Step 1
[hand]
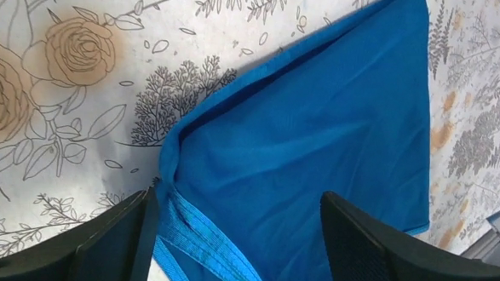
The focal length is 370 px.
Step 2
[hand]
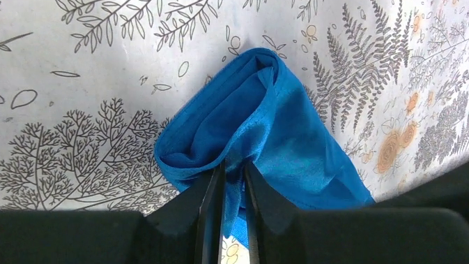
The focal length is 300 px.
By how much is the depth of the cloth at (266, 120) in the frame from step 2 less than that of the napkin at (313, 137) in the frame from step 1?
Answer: 90 millimetres
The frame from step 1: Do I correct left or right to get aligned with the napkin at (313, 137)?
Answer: Right
